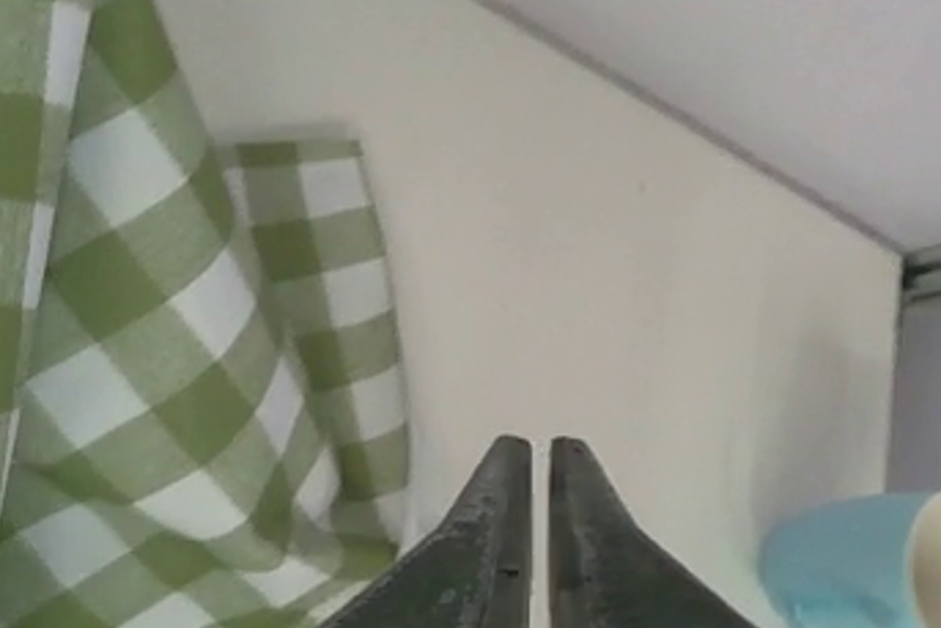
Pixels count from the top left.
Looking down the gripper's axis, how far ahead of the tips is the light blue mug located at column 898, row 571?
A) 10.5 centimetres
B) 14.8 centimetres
B) 14.8 centimetres
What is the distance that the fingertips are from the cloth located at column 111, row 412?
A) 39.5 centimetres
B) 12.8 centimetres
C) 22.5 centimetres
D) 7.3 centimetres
C) 22.5 centimetres
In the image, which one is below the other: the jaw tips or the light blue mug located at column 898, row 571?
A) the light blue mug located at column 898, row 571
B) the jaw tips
A) the light blue mug located at column 898, row 571
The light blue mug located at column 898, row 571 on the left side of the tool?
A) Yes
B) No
B) No
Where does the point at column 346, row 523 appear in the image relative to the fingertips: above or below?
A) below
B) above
A) below
